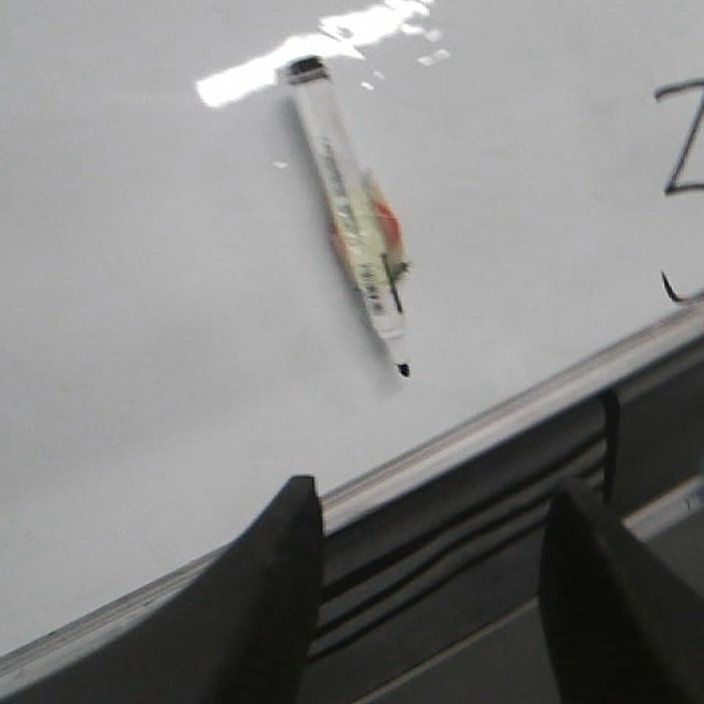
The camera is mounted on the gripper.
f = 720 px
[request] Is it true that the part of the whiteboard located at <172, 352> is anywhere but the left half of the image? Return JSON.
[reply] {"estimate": "no"}
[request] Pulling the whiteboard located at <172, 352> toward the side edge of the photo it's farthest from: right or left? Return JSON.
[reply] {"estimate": "right"}
